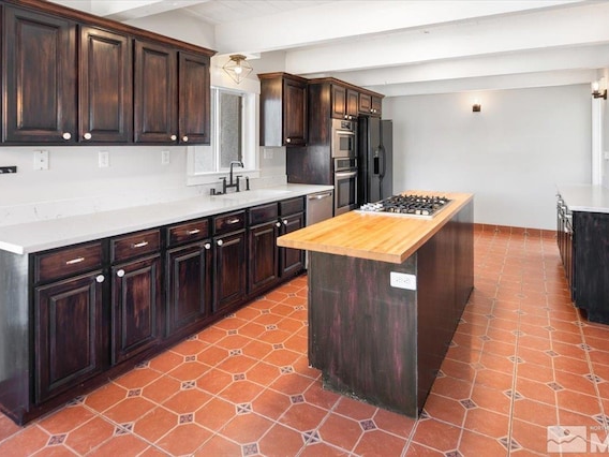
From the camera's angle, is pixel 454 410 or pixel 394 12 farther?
pixel 394 12

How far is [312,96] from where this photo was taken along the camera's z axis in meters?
5.31

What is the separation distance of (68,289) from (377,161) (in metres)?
4.80

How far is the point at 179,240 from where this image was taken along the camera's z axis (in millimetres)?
3033

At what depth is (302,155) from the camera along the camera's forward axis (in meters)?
5.46

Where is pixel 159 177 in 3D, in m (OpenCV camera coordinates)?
(-1.23, -0.43, 3.70)

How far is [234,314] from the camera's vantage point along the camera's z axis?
368cm

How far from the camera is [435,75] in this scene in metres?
5.76

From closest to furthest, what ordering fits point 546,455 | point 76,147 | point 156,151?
point 546,455
point 76,147
point 156,151

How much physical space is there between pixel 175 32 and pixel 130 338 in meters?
2.64

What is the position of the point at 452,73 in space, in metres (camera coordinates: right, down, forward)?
(1.96, -2.04, 5.64)

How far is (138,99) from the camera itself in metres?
3.04

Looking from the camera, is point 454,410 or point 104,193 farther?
point 104,193

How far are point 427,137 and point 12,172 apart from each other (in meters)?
6.69

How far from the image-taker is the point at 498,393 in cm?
244

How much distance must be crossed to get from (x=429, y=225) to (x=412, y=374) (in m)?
0.85

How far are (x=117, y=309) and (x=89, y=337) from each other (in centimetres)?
22

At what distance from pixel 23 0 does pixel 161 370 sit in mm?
2234

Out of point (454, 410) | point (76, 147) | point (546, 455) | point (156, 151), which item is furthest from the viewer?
point (156, 151)

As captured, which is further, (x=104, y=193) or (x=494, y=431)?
(x=104, y=193)

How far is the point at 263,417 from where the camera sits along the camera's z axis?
88.6 inches

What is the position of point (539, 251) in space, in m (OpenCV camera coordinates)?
(3.27, 0.32, 5.92)

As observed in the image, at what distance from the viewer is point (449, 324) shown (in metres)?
3.03
